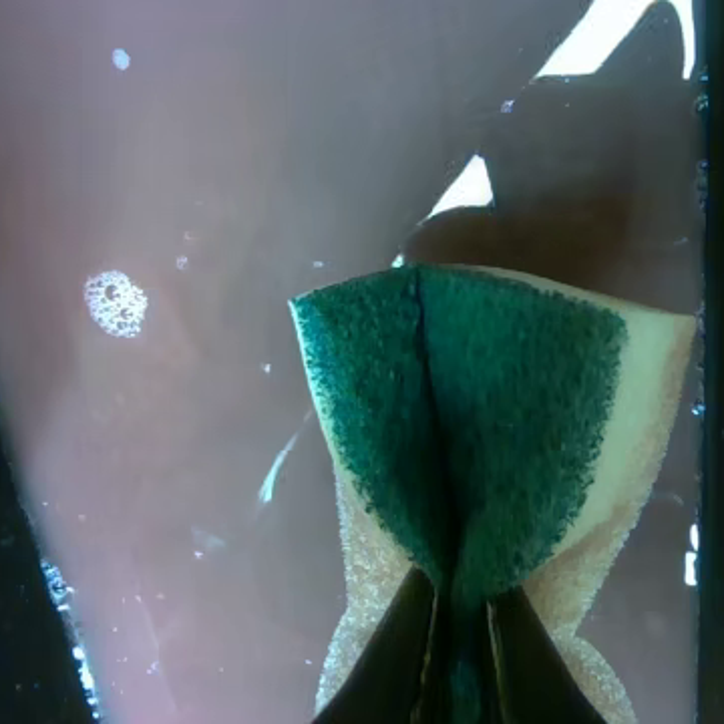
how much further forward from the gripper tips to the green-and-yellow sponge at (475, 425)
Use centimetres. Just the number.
1
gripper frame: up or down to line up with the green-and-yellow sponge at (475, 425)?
up
